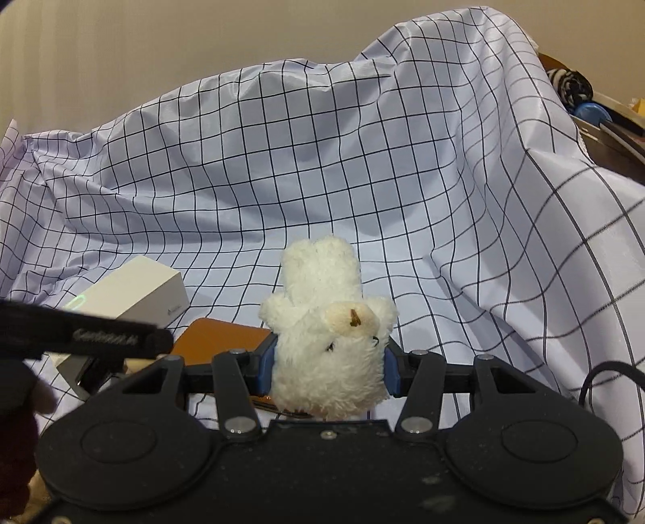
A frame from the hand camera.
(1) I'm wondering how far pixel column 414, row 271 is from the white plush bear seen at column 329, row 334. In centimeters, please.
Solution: Somewhere around 27.2 cm.
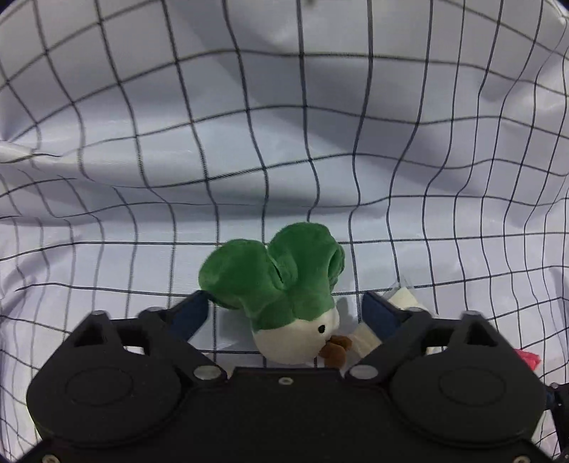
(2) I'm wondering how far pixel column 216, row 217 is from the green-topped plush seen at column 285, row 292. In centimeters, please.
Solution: Somewhere around 9.9 cm.
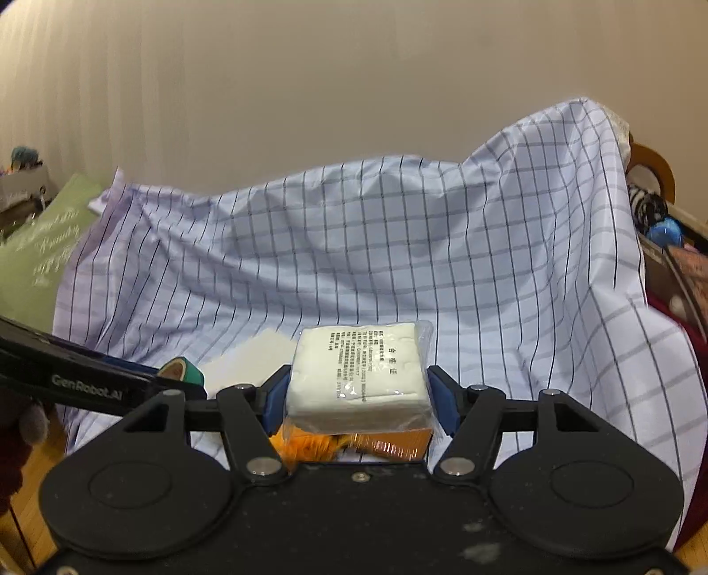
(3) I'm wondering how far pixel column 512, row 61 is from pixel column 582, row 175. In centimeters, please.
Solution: Somewhere around 23.8 cm.
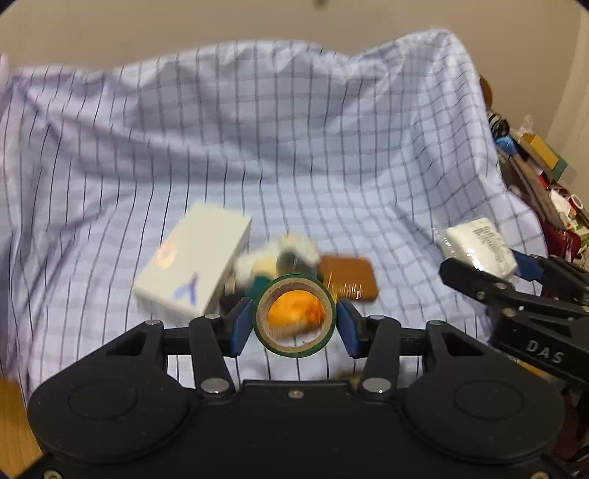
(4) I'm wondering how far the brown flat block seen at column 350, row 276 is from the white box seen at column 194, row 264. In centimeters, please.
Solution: Somewhere around 20.9 cm.
